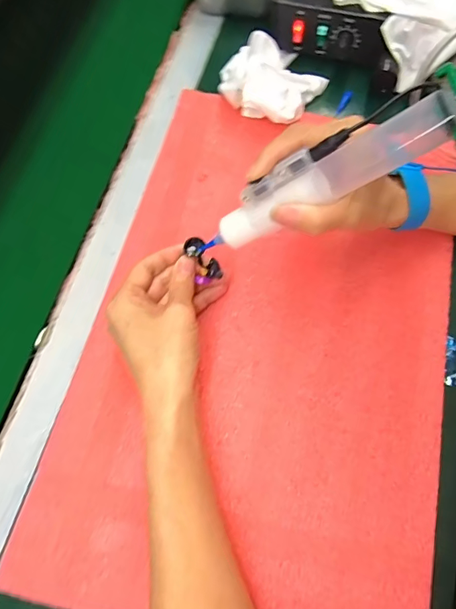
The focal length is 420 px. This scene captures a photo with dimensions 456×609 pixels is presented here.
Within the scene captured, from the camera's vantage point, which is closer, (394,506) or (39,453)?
(394,506)

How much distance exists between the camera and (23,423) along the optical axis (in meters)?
0.34

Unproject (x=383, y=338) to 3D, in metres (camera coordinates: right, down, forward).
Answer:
(0.121, 0.025, 0.313)

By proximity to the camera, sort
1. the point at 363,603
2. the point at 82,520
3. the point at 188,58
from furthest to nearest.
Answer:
1. the point at 188,58
2. the point at 82,520
3. the point at 363,603

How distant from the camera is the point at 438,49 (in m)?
0.29

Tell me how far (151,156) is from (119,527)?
1.006 feet

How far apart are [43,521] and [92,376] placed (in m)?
0.09

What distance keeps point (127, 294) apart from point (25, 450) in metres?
0.14

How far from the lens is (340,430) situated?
0.988ft

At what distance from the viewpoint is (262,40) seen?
0.34 metres

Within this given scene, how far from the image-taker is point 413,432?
293 millimetres

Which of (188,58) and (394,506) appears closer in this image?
(394,506)

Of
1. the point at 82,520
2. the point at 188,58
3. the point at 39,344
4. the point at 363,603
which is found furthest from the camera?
the point at 188,58

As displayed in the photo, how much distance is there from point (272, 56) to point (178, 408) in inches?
12.11

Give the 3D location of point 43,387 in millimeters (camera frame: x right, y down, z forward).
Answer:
(-136, 61, 346)

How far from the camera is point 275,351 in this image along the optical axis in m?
0.32

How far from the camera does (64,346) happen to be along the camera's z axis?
0.35 metres

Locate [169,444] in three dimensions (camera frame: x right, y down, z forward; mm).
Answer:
(-31, 80, 258)

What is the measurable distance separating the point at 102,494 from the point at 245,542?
10.1cm

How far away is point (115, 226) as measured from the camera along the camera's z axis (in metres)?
0.38

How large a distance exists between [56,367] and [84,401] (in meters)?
0.04

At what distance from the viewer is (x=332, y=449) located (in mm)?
298

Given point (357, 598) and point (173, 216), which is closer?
point (357, 598)
